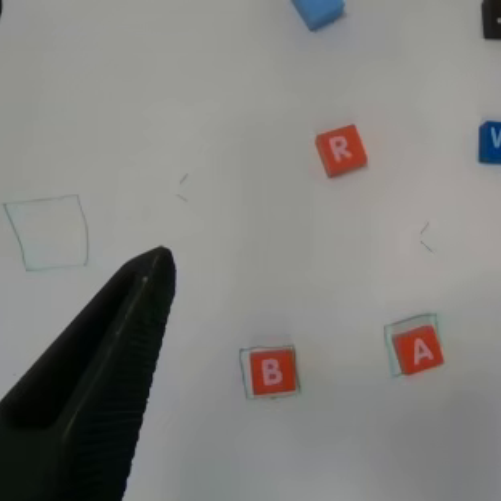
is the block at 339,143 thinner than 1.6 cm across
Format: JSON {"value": false}
